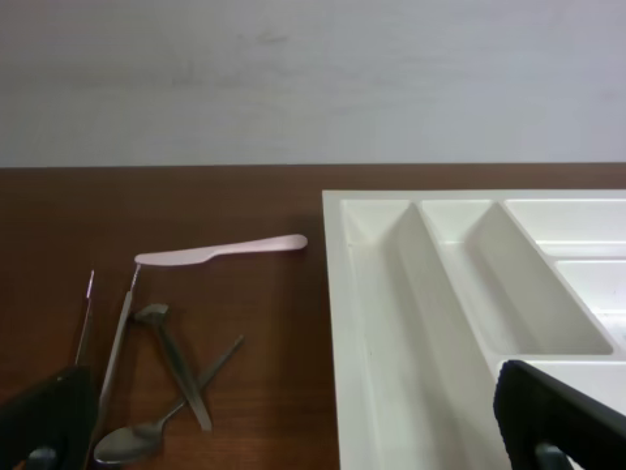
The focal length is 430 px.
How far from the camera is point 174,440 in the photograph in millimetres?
261

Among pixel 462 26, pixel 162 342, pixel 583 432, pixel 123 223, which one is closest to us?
pixel 583 432

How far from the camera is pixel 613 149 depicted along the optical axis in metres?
0.63

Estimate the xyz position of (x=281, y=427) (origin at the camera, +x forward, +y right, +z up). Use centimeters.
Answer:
(27.0, -2.1, -12.4)

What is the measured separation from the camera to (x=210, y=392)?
0.957 ft

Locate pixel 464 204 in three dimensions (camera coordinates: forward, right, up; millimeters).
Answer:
(430, 152, 31)

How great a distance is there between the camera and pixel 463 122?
1.989 ft

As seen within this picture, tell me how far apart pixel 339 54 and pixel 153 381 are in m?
0.45

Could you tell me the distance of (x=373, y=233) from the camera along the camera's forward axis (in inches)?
17.34

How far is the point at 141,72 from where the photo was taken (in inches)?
22.26

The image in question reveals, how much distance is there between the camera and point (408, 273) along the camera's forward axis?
39.8cm

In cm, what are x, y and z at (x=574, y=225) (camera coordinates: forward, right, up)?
(44.1, 26.8, 1.0)

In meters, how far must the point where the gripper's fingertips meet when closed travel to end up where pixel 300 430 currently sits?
0.20

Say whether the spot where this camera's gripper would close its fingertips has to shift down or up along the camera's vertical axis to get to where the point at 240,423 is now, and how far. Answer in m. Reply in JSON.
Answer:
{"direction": "down", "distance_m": 0.088}

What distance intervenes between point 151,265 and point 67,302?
81 mm

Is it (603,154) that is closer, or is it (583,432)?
(583,432)

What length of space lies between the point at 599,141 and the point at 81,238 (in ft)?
2.31

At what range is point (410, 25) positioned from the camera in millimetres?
540

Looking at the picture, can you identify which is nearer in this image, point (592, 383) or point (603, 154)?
point (592, 383)

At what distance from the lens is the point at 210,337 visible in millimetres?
336

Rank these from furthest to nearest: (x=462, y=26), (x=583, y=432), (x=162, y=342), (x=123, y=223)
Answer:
(x=462, y=26)
(x=123, y=223)
(x=162, y=342)
(x=583, y=432)

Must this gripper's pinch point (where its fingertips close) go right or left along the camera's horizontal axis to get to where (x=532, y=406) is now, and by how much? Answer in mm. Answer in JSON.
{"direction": "right", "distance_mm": 47}

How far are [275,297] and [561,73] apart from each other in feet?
1.62

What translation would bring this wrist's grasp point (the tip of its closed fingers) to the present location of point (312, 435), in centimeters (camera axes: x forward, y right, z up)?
(17.0, 0.3, -9.2)

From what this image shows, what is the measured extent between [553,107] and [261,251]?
463 mm

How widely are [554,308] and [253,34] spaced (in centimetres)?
46.3

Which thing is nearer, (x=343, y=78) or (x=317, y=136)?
(x=343, y=78)
